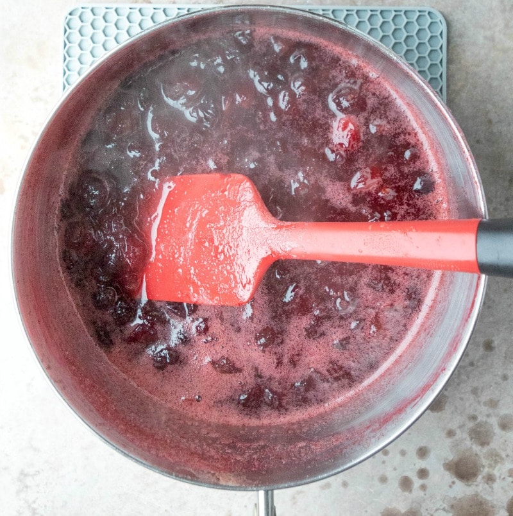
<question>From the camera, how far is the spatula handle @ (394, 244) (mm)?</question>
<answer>about 286 mm</answer>
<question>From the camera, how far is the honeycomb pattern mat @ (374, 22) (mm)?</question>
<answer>about 359 mm</answer>
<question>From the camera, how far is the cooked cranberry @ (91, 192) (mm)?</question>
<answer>about 337 mm</answer>
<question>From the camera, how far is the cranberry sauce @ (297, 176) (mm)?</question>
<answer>about 336 mm</answer>
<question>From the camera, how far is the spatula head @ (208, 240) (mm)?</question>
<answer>about 335 mm</answer>
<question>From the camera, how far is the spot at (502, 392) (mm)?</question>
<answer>about 386 mm</answer>
